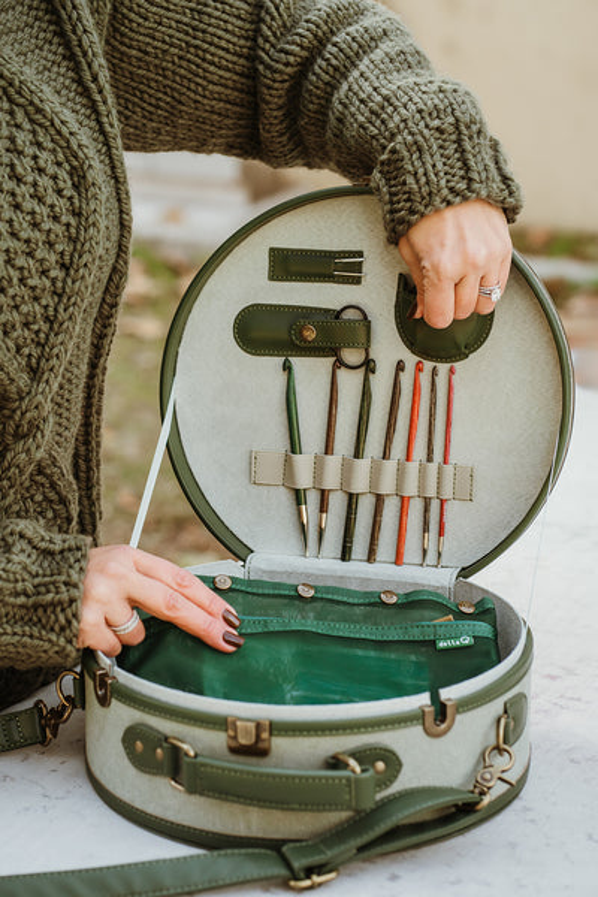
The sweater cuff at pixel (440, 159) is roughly 10.9cm across.
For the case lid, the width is 30.0cm.
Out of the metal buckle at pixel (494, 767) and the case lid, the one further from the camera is the case lid.
